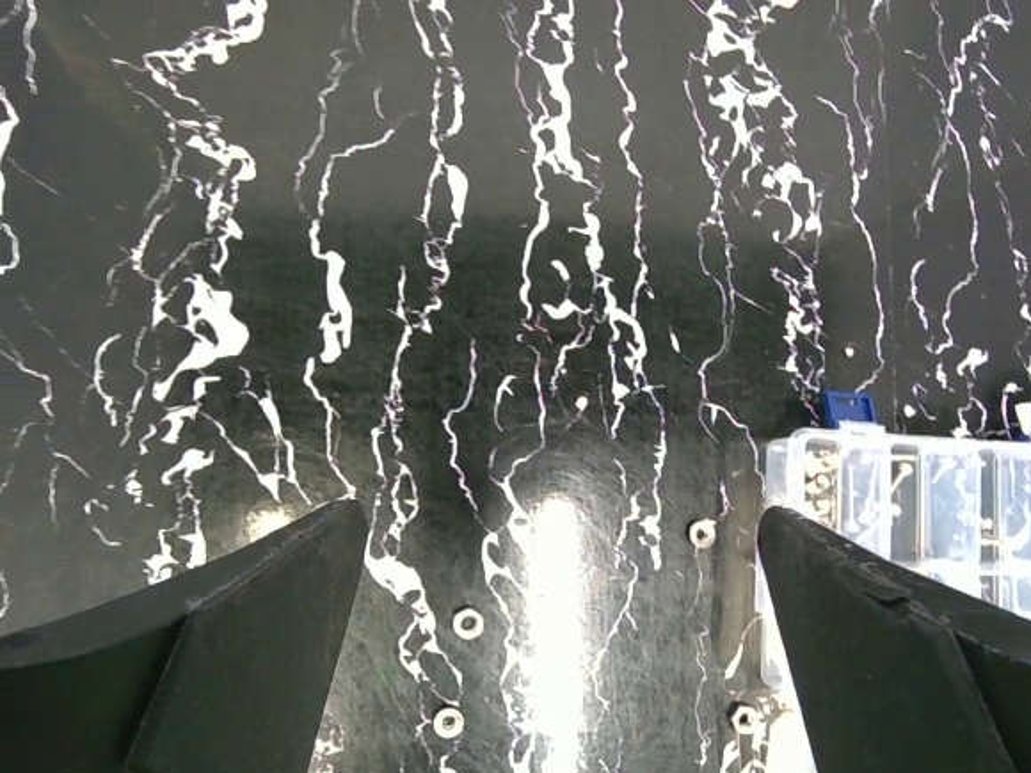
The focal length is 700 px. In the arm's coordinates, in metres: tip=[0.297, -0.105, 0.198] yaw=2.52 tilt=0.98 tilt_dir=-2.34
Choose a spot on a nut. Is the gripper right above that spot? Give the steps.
Nut: at (468, 622)
Going straight down, the gripper lands at: (479, 511)
Gap right in the image ≈ -0.004 m
Gap up in the image ≈ -0.053 m
Image right, in the arm's axes = (cos(yaw), sin(yaw)) = (cos(2.52), sin(2.52)) = (-0.813, 0.582)
Image up, in the arm's axes = (-sin(yaw), cos(yaw)) = (-0.582, -0.813)
Move = gap right × image right + gap up × image up = -0.004 × (-0.813, 0.582) + (-0.053) × (-0.582, -0.813) = (0.034, 0.041) m
Goal = tip + move = (0.297, -0.105) + (0.034, 0.041) = (0.331, -0.064) m
Distance to move = √(0.034² + 0.041²) = 0.053 m
Lined up (within 0.02 m)? 0.053 ≥ 0.02, so no
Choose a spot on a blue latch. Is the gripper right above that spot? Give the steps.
Blue latch: at (839, 404)
Going straight down, the gripper lands at: (479, 511)
Gap right in the image ≈ 0.182 m
Gap up in the image ≈ 0.057 m
Image right, in the arm's axes = (cos(yaw), sin(yaw)) = (cos(2.52), sin(2.52)) = (-0.813, 0.582)
Image up, in the arm's axes = (-sin(yaw), cos(yaw)) = (-0.582, -0.813)
Move = gap right × image right + gap up × image up = 0.182 × (-0.813, 0.582) + 0.057 × (-0.582, -0.813) = (-0.181, 0.060) m
Goal = tip + move = (0.297, -0.105) + (-0.181, 0.060) = (0.116, -0.045) m
Distance to move = √((-0.181)² + 0.060²) = 0.191 m
Lined up (within 0.02 m)? 0.191 ≥ 0.02, so no
